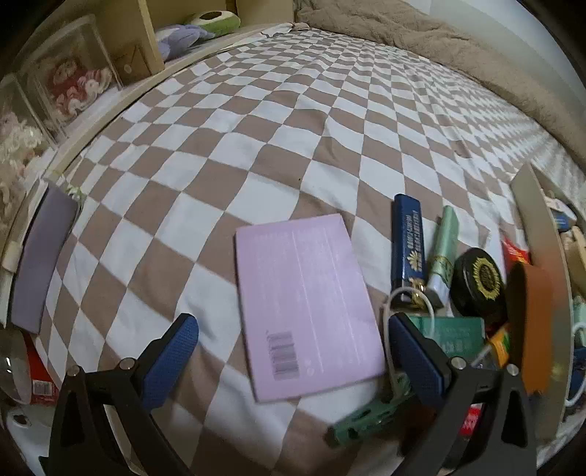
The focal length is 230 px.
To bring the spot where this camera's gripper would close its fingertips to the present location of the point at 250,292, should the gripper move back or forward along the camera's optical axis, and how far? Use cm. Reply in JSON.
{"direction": "back", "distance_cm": 1.9}

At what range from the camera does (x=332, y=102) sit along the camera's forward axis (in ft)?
0.723

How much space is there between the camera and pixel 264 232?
0.129 m

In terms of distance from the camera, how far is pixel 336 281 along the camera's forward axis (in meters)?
0.117

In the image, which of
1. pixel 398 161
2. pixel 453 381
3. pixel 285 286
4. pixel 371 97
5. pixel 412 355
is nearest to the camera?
pixel 453 381

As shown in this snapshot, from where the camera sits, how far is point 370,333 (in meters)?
0.103

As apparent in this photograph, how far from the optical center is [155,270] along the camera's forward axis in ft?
0.385

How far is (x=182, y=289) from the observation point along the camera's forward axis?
4.44 inches

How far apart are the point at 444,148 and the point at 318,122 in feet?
0.521

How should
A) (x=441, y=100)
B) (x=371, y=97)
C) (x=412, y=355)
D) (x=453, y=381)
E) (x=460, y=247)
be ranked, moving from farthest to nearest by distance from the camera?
(x=441, y=100), (x=371, y=97), (x=460, y=247), (x=412, y=355), (x=453, y=381)

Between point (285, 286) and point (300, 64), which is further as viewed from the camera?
point (300, 64)

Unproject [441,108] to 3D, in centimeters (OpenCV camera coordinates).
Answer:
(25.9, -24.6, 26.5)

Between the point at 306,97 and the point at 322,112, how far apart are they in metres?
0.042

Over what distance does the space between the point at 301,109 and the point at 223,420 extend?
0.865ft

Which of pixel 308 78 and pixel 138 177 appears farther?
pixel 308 78

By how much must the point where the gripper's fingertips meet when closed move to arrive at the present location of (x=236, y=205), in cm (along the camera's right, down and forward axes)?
(-3.5, -6.4, 0.9)

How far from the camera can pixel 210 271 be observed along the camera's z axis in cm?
11.9

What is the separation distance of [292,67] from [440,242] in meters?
0.350

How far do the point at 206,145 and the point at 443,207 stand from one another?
20.6cm

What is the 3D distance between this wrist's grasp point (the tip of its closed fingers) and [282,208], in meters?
0.063

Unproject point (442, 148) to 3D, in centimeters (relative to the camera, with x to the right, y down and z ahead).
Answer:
(18.1, -12.3, 20.3)

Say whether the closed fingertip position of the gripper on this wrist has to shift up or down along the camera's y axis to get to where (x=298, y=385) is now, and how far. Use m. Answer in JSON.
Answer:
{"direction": "down", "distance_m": 0.026}

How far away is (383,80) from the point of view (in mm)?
291

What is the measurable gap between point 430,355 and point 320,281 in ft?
0.219

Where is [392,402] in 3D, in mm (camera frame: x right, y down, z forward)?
(47, 71, 80)

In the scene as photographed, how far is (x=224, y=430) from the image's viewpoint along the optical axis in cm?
8.0

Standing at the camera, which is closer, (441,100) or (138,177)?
(138,177)
